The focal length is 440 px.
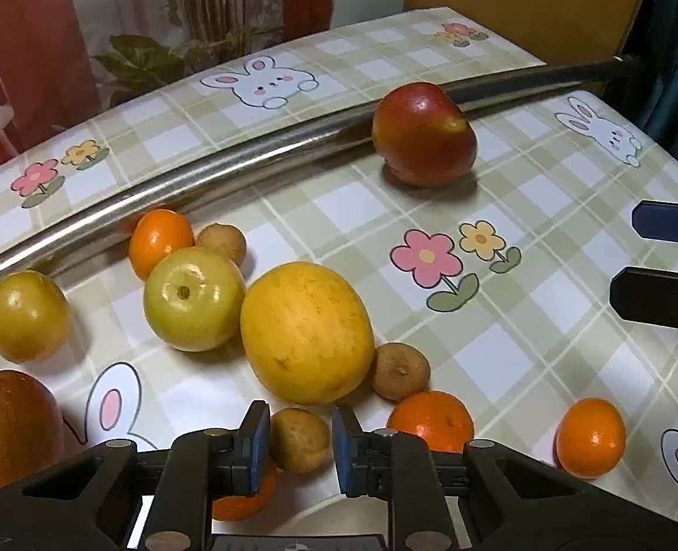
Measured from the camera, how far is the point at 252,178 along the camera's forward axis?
0.254 m

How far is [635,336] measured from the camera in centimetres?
23.1

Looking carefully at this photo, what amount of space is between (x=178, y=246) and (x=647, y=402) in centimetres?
27.7

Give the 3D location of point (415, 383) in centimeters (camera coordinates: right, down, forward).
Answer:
(3.3, 4.6, 18.3)

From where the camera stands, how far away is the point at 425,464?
88mm

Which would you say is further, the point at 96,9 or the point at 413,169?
the point at 96,9

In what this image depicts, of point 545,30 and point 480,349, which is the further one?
point 545,30

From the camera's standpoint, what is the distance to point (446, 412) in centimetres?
16.8

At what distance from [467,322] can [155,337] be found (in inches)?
6.37

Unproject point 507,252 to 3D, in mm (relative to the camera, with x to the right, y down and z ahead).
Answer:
(103, -15, 257)

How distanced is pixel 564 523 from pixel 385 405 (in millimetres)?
141

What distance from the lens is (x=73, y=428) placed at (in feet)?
0.564

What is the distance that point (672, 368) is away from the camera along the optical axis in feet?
0.724

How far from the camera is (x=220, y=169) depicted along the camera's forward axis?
24.2 cm

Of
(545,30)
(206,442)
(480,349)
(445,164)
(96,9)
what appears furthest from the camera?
(545,30)

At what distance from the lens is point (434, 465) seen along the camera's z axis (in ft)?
0.291

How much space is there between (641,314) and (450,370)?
0.346 feet

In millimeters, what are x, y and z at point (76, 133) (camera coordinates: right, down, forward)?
(-210, -121, 302)

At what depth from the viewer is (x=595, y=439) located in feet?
0.538

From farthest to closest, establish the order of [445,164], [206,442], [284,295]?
[445,164]
[284,295]
[206,442]

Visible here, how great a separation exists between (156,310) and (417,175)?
0.165 meters

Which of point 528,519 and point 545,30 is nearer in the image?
point 528,519
